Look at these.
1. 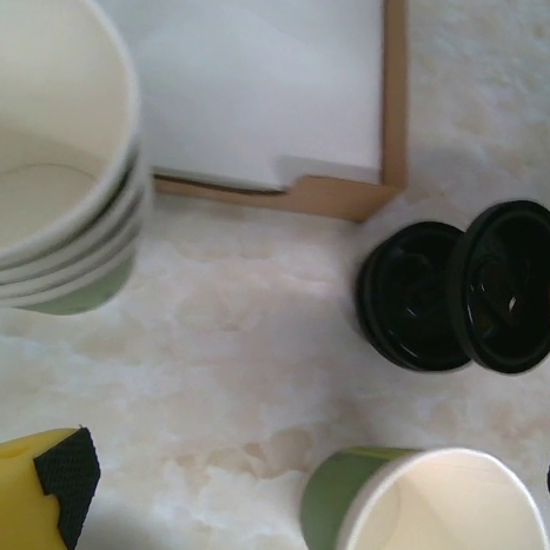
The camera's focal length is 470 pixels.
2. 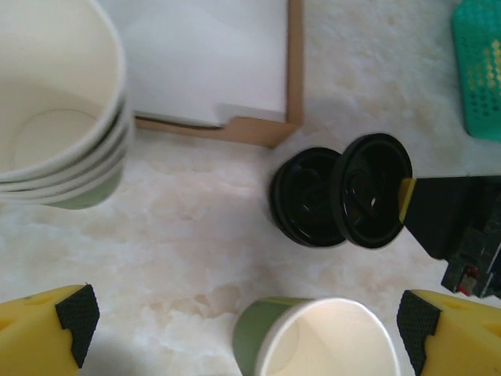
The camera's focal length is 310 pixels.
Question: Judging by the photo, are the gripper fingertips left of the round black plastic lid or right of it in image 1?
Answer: Left

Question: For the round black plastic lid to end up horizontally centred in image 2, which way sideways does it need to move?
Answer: Left

